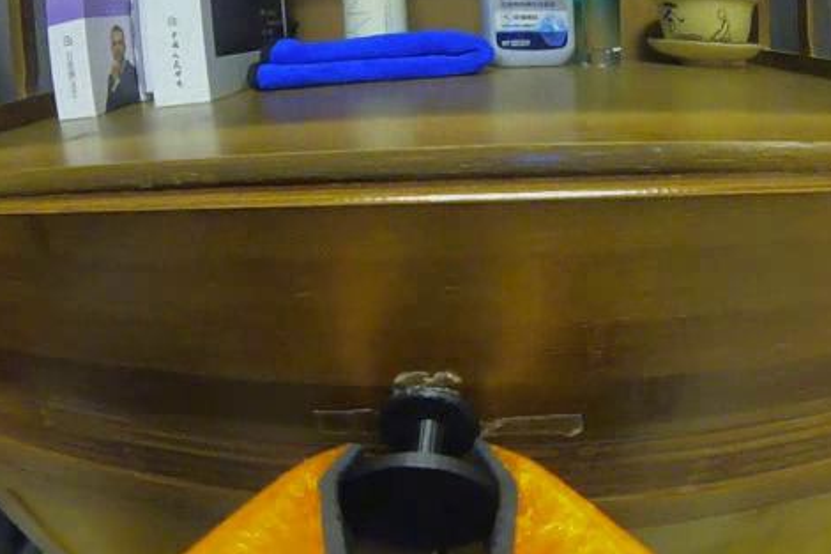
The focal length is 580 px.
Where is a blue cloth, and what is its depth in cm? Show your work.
Location: (437, 53)
Edge pixels: (255, 66), (490, 48)
Apparent size = √((490 - 255)² + (66 - 48)²) = 236 px
True size ≈ 13.2 cm
Depth = focal length · true size / apparent size = 580 · 13.2 / 236 = 32.4 cm
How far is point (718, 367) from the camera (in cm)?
15.5
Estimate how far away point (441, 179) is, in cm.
15.2
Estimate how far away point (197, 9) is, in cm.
26.3
